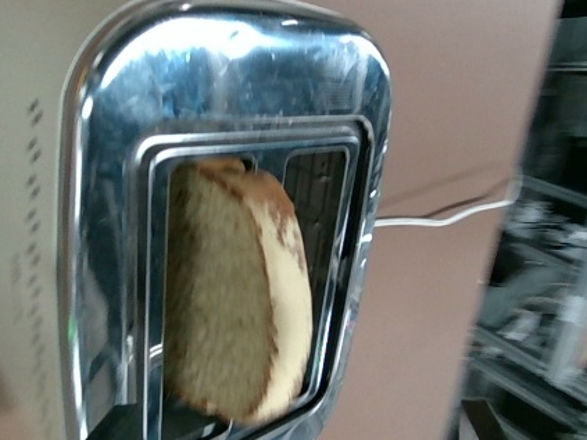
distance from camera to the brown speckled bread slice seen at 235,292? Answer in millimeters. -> I'd estimate 210mm.
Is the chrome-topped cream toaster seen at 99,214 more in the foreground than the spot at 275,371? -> yep
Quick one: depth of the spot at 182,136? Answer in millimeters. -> 184mm, roughly.
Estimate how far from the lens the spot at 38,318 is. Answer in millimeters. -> Depth: 211mm.
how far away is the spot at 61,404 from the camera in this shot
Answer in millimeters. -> About 204mm.
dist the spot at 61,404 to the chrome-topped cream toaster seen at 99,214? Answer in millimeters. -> Looks like 78mm.
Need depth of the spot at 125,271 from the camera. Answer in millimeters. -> 190mm, roughly.
